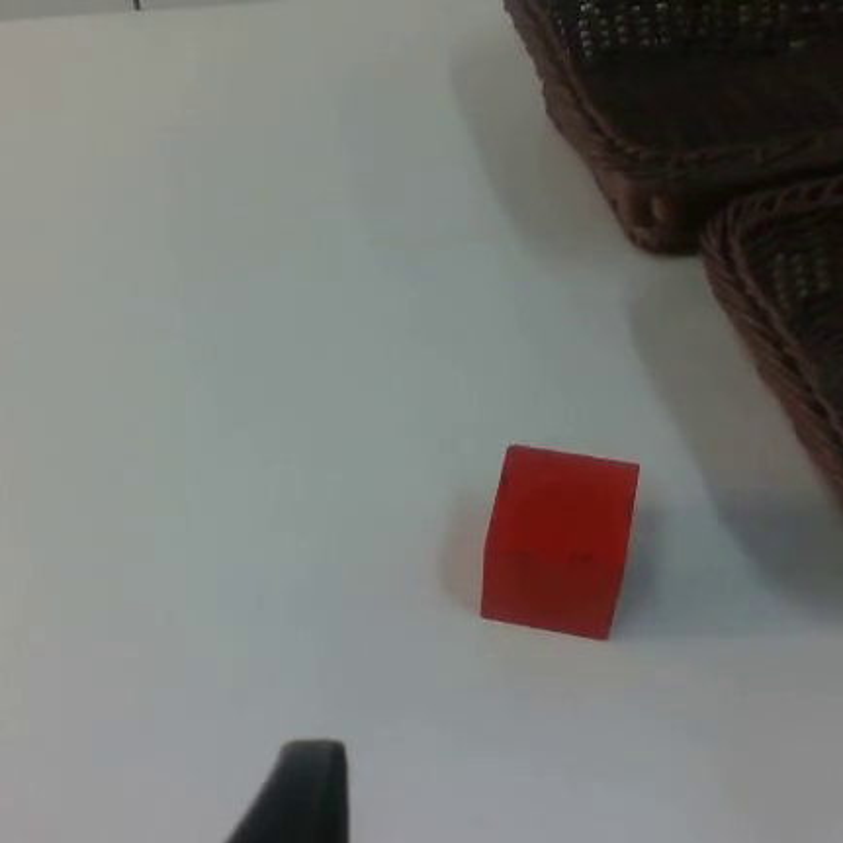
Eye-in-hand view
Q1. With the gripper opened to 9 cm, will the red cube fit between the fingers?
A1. Yes.

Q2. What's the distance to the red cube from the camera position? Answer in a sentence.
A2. In camera coordinates, the red cube has a depth of 42.0 cm.

